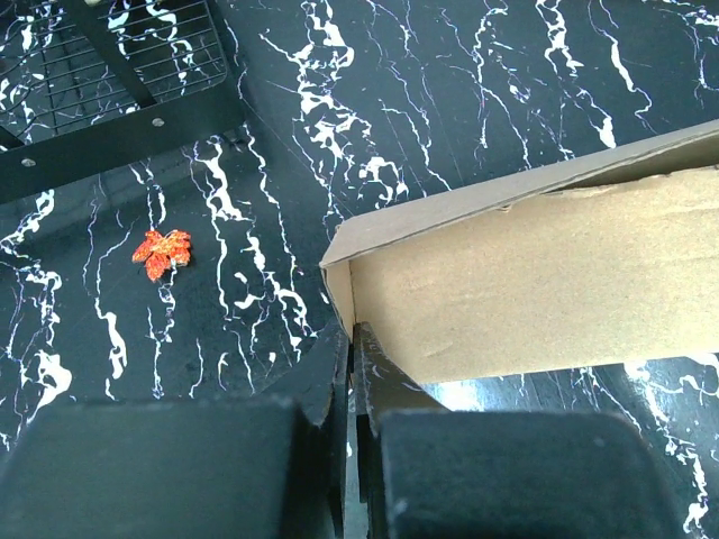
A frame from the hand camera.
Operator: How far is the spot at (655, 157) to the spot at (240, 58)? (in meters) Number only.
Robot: 0.358
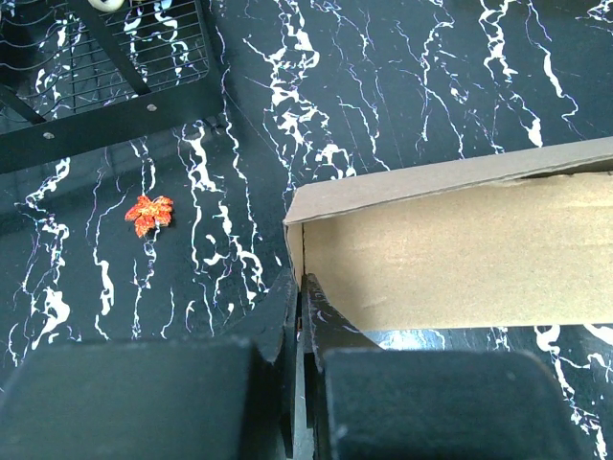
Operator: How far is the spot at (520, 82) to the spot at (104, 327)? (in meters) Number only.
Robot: 0.459
